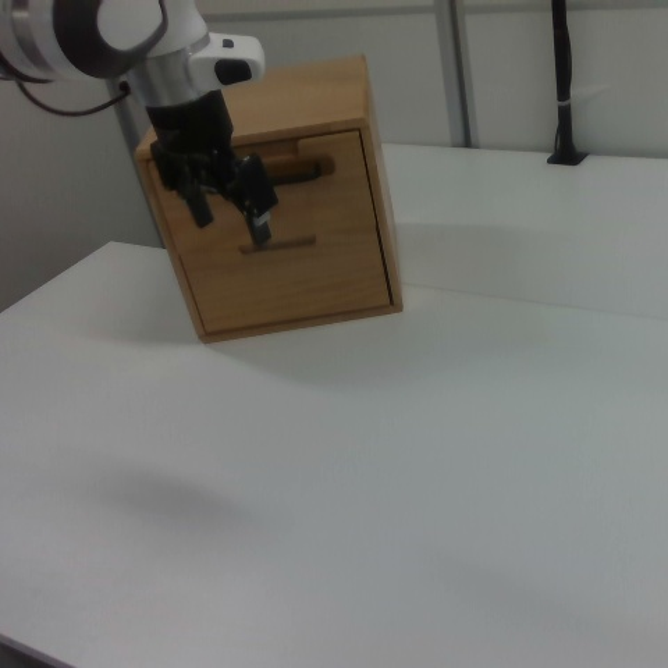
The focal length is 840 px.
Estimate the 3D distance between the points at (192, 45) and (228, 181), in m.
0.144
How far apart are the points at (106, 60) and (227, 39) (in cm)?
15.6
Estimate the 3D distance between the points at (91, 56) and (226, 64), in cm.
14.1
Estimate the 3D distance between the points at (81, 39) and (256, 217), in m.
0.257
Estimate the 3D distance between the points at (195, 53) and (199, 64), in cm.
1.1
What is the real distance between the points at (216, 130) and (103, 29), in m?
0.170
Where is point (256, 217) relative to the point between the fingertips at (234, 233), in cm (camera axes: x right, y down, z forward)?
3.7, -0.9, -5.5
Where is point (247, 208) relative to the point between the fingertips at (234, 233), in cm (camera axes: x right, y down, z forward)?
2.9, -1.8, -6.5
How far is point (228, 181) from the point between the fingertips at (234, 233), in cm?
8.0
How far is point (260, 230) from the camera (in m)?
0.890
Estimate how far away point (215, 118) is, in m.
0.826
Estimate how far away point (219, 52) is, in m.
0.789
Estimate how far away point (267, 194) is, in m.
0.867
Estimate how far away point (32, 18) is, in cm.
66.1
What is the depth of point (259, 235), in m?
0.897
